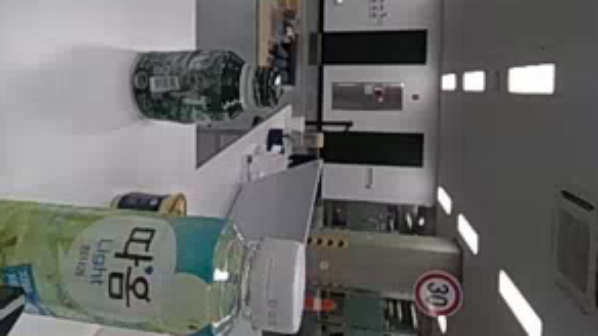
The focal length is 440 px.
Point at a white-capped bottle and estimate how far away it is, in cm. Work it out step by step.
Location: (105, 267)
Endpoints: (117, 325), (128, 211)
Apparent size = √((128 − 117)² + (325 − 211)²) = 115 px
Physical size ≈ 5.1 cm
Distance from the camera = focal length × physical size ÷ apparent size = 440 × 5.1 ÷ 115 = 19.5 cm
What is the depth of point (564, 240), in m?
3.718
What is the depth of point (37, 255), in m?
0.208
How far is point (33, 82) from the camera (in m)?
0.285
